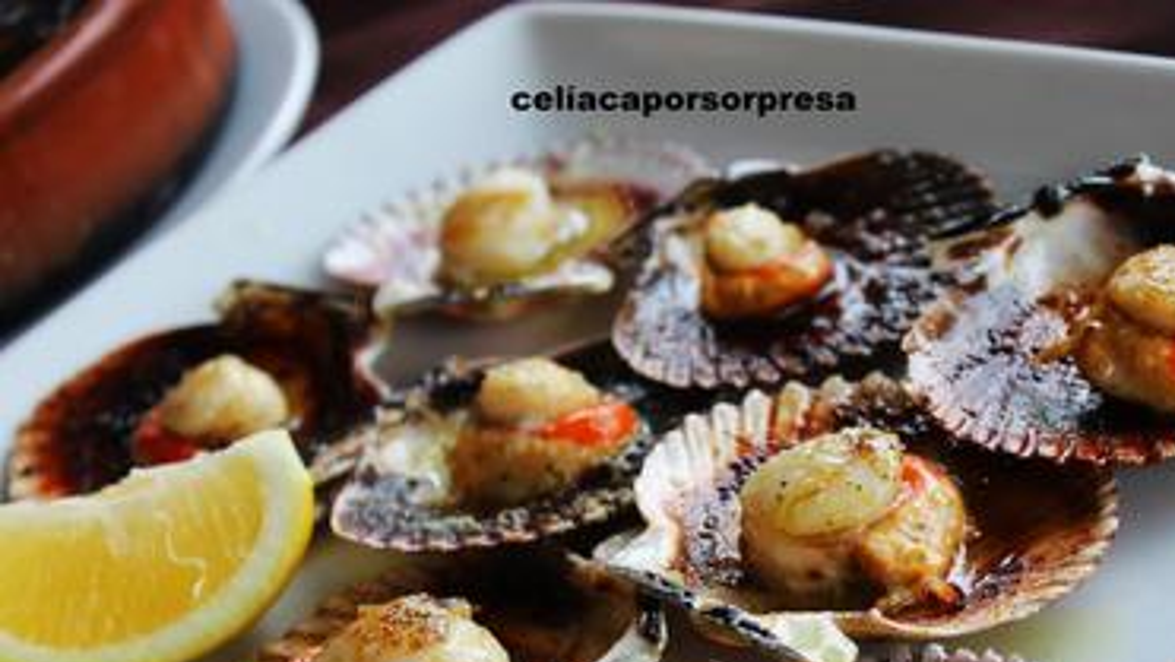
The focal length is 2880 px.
- the scallop shell @ <992, 571> camera range (millimeters): 326
